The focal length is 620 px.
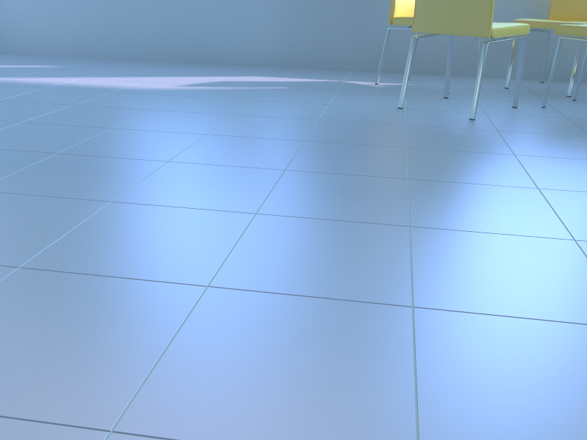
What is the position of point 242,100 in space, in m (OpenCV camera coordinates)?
(-0.24, -0.56, 2.90)

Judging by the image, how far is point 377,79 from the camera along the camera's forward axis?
3550 millimetres

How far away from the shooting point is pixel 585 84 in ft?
12.6

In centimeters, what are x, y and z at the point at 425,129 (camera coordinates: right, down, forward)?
(51, -35, 241)

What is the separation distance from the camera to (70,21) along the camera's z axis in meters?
4.33

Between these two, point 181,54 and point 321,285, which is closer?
point 321,285

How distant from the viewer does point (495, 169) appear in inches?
73.8

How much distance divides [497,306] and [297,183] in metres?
0.76

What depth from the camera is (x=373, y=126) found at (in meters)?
2.44

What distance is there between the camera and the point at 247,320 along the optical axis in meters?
0.97

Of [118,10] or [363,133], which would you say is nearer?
[363,133]

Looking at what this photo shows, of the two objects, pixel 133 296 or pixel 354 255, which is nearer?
pixel 133 296

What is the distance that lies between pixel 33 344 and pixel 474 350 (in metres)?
0.64

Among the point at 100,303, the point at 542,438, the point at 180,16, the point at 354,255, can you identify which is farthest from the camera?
the point at 180,16

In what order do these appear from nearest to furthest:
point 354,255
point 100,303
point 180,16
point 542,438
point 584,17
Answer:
point 542,438, point 100,303, point 354,255, point 584,17, point 180,16

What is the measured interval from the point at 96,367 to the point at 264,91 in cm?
252

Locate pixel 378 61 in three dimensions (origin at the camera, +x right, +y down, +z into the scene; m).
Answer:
(0.56, -1.04, 4.09)

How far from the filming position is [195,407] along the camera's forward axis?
762 mm

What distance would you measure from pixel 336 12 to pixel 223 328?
3.45 m

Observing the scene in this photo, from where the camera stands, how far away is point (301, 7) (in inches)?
159

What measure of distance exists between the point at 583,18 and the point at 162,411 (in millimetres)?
3626

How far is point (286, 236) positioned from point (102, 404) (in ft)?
2.04

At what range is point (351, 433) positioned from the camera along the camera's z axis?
73 cm
